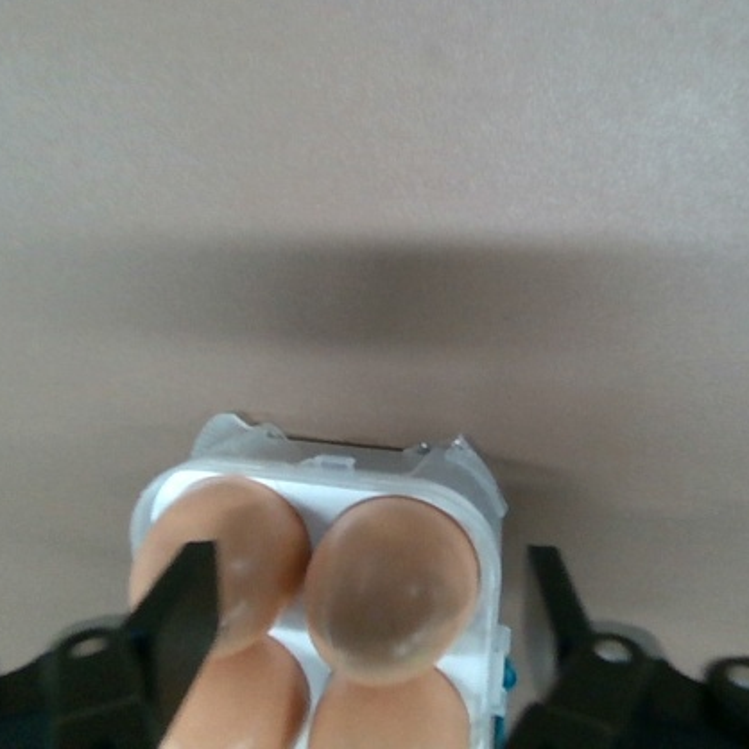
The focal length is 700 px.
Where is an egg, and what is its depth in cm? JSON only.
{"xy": [251, 524], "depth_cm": 16.4}
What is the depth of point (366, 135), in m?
0.198
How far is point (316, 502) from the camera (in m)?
0.173
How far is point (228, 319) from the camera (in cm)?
21.3
